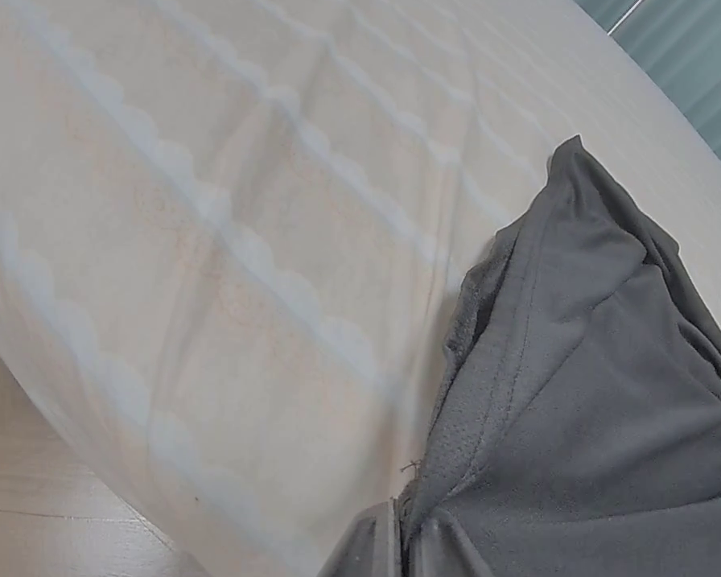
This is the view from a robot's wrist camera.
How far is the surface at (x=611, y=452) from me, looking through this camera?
19.0 centimetres
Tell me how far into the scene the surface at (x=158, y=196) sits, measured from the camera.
16.8 centimetres
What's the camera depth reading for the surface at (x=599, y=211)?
30.9 centimetres
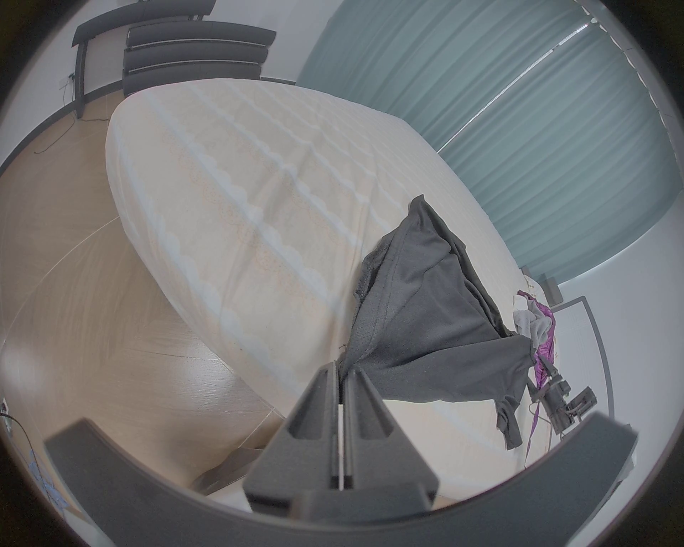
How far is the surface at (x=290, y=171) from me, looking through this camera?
20.4 centimetres
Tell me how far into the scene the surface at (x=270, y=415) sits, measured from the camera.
40.0 centimetres
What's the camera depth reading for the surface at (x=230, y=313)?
12.6 centimetres
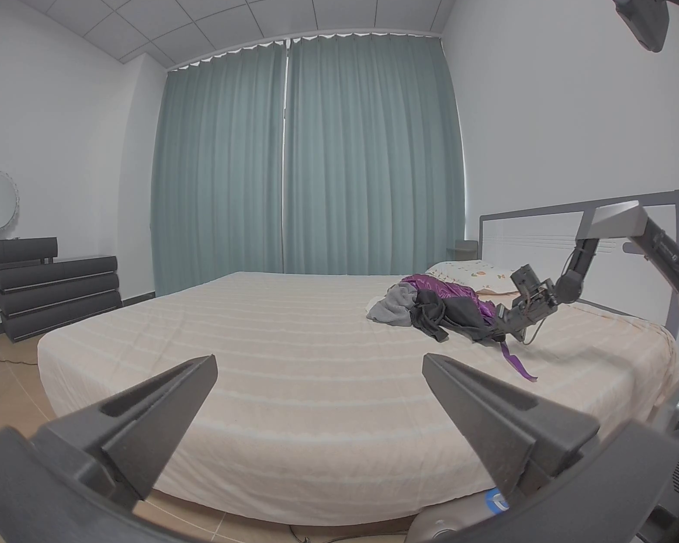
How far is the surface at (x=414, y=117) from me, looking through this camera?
177.6 centimetres
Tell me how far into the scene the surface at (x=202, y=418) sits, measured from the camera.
30.5 centimetres
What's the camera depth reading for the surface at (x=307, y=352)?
56.1 centimetres
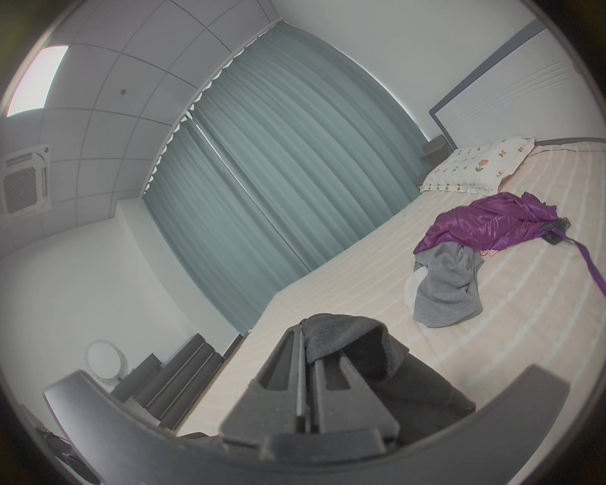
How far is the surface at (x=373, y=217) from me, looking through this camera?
142.4 centimetres
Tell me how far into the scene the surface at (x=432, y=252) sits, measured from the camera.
31.7 centimetres
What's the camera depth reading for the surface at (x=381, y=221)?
141.9 centimetres
